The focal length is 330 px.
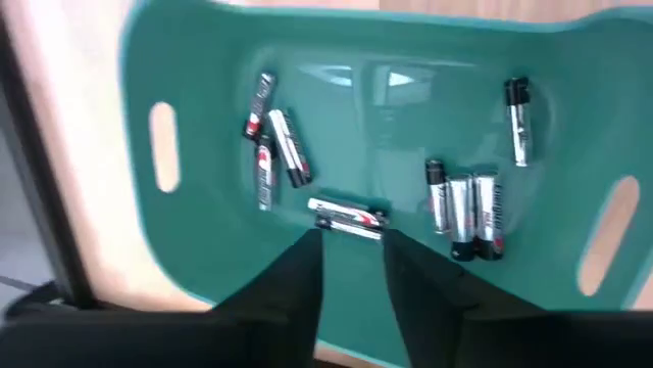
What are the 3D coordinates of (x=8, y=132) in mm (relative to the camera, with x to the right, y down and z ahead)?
(-272, -46, 278)

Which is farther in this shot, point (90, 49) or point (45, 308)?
point (45, 308)

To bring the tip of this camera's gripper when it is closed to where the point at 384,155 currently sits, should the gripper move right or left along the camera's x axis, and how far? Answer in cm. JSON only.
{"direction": "right", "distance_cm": 2.2}

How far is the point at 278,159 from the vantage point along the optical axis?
215 millimetres

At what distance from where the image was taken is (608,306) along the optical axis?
0.111 meters

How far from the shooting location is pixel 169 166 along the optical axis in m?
0.255

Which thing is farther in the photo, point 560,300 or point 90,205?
point 90,205

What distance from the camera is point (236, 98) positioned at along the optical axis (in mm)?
205

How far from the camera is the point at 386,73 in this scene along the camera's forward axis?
0.180 meters

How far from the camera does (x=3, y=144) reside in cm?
28.2

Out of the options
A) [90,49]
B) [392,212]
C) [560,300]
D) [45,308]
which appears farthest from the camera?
[45,308]

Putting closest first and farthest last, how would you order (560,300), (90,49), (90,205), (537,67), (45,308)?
(560,300) → (537,67) → (90,49) → (90,205) → (45,308)

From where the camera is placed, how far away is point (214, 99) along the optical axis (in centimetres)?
19.0

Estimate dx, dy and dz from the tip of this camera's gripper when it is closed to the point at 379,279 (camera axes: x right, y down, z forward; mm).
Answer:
(19, 34, 81)

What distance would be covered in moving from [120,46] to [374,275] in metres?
0.166

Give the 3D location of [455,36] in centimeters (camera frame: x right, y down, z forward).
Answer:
(6.0, -7.2, 15.7)

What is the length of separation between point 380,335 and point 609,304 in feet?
0.303

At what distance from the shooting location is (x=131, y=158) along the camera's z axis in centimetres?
15.4

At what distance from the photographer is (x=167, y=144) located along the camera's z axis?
24.8 cm

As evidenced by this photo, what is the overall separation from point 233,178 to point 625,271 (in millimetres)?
195

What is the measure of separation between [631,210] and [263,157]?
0.660 feet

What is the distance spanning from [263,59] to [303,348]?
17.4 cm

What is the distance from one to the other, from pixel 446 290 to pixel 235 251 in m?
0.155

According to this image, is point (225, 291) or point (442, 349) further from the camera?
point (225, 291)

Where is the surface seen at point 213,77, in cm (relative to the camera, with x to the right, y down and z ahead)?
(-6.4, -6.1, 18.3)

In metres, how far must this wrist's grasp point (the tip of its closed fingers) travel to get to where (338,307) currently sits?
0.078

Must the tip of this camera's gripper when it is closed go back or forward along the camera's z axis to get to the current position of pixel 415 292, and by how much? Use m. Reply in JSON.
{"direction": "back", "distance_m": 0.030}
